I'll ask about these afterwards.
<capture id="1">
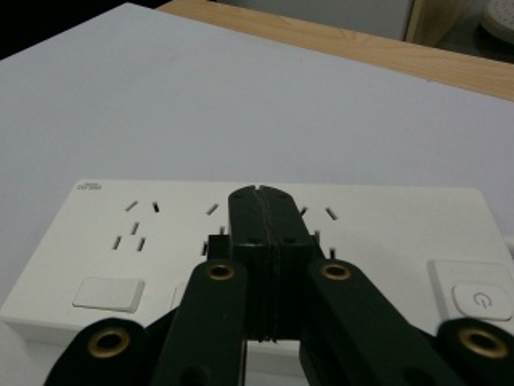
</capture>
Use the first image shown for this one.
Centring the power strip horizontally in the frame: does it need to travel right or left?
right

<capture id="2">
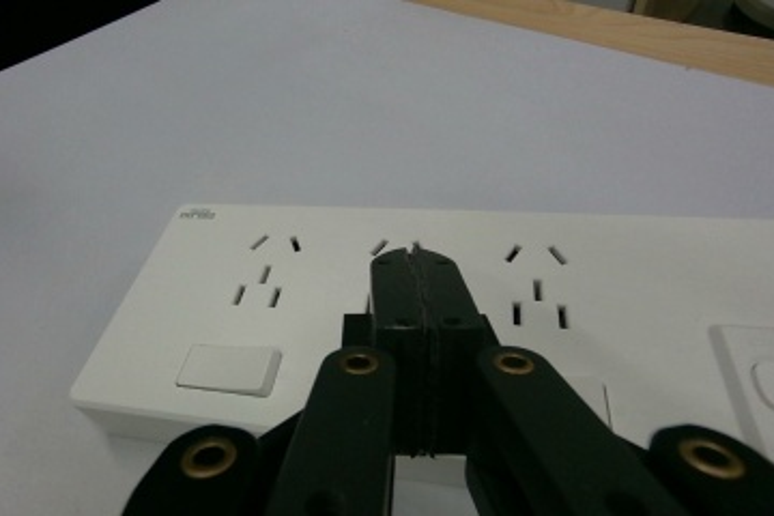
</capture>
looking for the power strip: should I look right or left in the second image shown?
right

